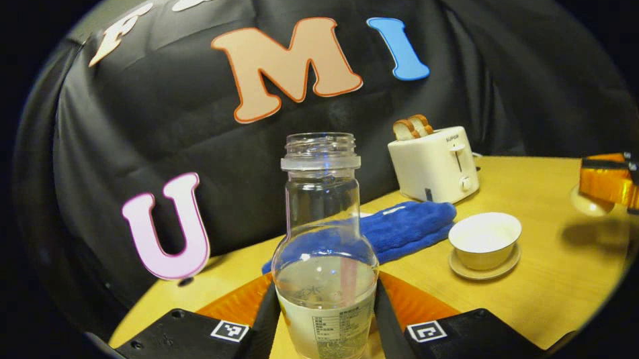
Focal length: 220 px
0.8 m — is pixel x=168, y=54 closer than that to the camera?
yes
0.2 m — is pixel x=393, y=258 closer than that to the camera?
no
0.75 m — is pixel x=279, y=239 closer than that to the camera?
yes
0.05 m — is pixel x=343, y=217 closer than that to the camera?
no
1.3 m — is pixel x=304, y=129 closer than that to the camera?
yes
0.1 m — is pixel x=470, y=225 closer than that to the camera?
no
